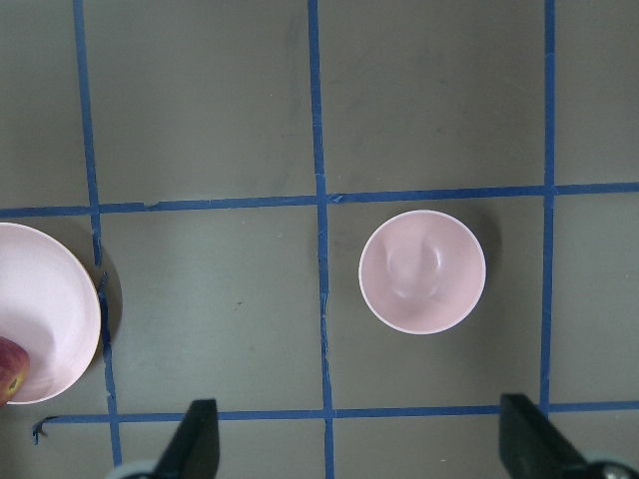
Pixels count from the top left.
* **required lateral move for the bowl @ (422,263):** Right.
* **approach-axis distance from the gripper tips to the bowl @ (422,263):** 33 centimetres.
